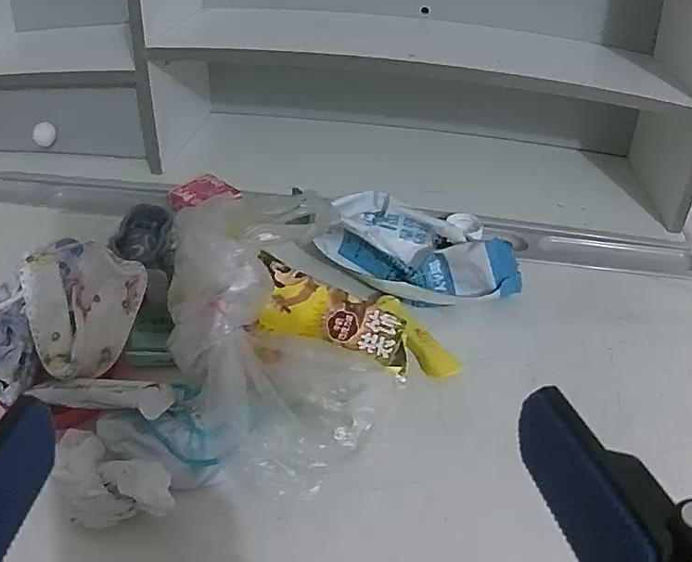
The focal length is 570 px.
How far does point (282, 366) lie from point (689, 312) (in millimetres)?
309

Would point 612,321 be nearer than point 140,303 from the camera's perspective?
No

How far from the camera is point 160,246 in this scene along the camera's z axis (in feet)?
1.122

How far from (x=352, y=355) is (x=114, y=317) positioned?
135 millimetres

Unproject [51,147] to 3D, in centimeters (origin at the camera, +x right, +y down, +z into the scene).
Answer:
(-29.5, -13.2, 50.9)

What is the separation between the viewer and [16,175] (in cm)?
48.9

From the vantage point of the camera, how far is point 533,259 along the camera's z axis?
42.8 centimetres

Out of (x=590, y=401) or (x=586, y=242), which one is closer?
(x=590, y=401)

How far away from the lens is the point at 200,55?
0.422m

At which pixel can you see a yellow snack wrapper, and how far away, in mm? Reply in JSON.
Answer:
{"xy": [359, 325], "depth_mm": 303}

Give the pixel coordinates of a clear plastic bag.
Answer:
(247, 339)

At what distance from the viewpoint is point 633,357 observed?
1.145 feet

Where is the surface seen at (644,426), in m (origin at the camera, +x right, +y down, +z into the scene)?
(0.182, 0.089, 0.305)

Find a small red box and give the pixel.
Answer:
(201,191)

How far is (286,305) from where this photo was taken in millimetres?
307

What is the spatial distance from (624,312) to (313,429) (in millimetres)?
242

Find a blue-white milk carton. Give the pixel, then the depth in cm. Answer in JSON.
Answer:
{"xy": [414, 242], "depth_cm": 36.8}

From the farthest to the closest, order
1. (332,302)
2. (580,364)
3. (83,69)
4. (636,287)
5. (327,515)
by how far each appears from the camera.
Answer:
(83,69) → (636,287) → (580,364) → (332,302) → (327,515)

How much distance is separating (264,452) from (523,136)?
17.40 inches

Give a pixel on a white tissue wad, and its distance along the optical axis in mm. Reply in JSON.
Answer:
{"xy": [113, 482], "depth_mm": 241}

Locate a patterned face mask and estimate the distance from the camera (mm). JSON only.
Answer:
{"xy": [85, 312], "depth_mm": 296}

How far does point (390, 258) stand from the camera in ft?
1.209

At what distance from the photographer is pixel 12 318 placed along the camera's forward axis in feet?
0.933
